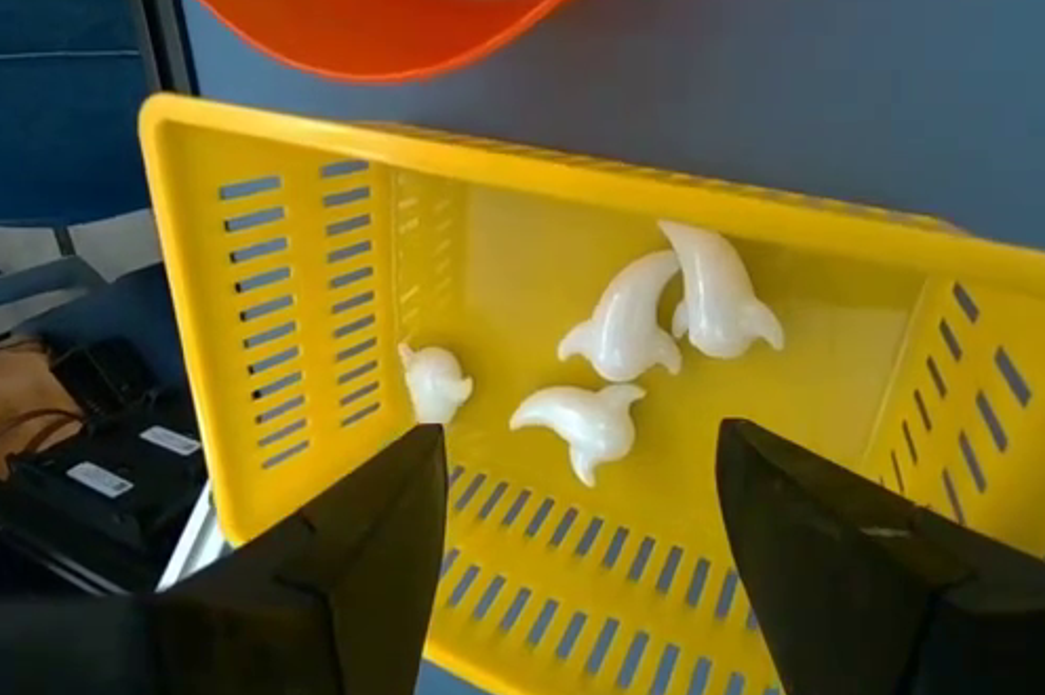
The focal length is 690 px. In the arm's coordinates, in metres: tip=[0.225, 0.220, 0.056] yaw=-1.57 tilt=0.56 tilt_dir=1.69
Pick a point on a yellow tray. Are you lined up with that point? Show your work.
Yellow tray: pixel (1027, 369)
Going straight down, the gripper lands at: (688, 353)
Offset right in the image ≈ 0.053 m
Offset up in the image ≈ 0.025 m (measured parallel to the ground, though from here the point appears below the landing spot)
Image right, in the arm's axes = (cos(yaw), sin(yaw)) = (cos(-1.57), sin(-1.57)) = (0.001, -1.000)
Image up, in the arm's axes = (-sin(yaw), cos(yaw)) = (1.000, 0.001)
Move = offset right × image right + offset up × image up = 0.053 × (0.001, -1.000) + 0.025 × (1.000, 0.001) = (0.025, -0.053) m
Target = tip + move = (0.225, 0.220) + (0.025, -0.053) = (0.250, 0.167) m
Distance to move = √(0.025² + (-0.053)²) = 0.059 m
Lined up (within 0.02 m)? 0.059 ≥ 0.02, so no
